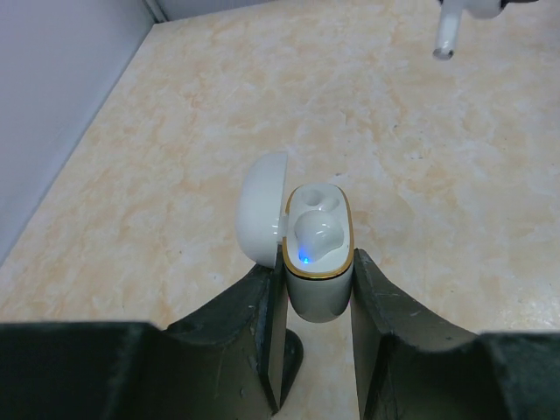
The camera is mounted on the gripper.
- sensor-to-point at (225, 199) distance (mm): 420
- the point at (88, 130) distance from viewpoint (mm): 592
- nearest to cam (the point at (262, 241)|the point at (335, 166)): point at (262, 241)
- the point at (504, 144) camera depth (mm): 339
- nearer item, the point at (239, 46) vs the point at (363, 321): point at (363, 321)
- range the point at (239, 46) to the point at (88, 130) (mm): 259
